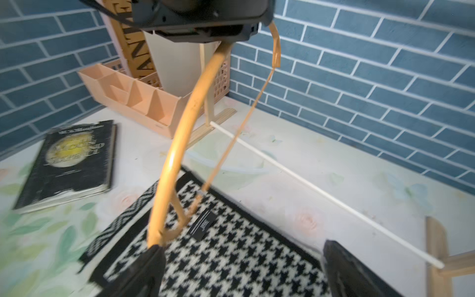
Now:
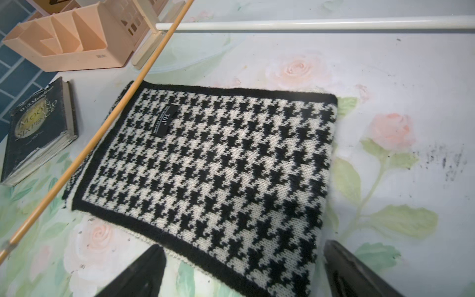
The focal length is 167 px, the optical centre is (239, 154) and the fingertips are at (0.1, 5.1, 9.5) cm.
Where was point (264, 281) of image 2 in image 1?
out of view
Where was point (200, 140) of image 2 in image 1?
[228, 260]
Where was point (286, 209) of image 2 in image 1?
out of view
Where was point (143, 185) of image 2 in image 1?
[170, 287]
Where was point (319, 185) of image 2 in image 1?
out of view
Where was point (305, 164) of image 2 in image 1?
out of view
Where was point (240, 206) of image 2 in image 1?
out of view
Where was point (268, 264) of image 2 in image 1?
out of view
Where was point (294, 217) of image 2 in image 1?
out of view
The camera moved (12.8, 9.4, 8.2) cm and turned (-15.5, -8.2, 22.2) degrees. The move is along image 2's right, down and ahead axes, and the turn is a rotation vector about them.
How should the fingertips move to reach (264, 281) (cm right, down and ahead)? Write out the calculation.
Same point in image 1: out of view, so can't triangulate
Depth by eye ≈ 15.0 cm
Right of the camera ≈ 2.2 cm
Down from the camera ≈ 10.7 cm
From the fingertips = (right, down, depth) − fingertips = (2.2, 10.7, 15.0) − (0.1, 5.1, 9.5) = (2.1, 5.6, 5.5) cm
Would closing now pinch that exact spot? no
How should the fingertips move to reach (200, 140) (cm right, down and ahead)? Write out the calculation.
Same point in image 1: (228, 260)
Lens distortion: small
Corrected for the turn = (228, 260) rotated by (15.5, 8.2, -22.2) degrees = (280, 199)
Disparity in x = 280 − 200 = 80 px
Pixels from centre = 280 − 239 = 41 px
Depth = (focal length × move right − pixels from centre × move ahead) ÷ disparity = (167 × 12.8 − 41 × 8.2) ÷ 80 = (2137.6 − 336.2) ÷ 80 = 1801.4 ÷ 80 = 22.5 cm
Right of the camera ≈ -5.4 cm
Down from the camera ≈ -1.7 cm
From the fingertips = (right, down, depth) − fingertips = (-5.4, -1.7, 22.5) − (0.1, 5.1, 9.5) = (-5.5, -6.8, 13.0) cm
Would closing now pinch that exact spot? no
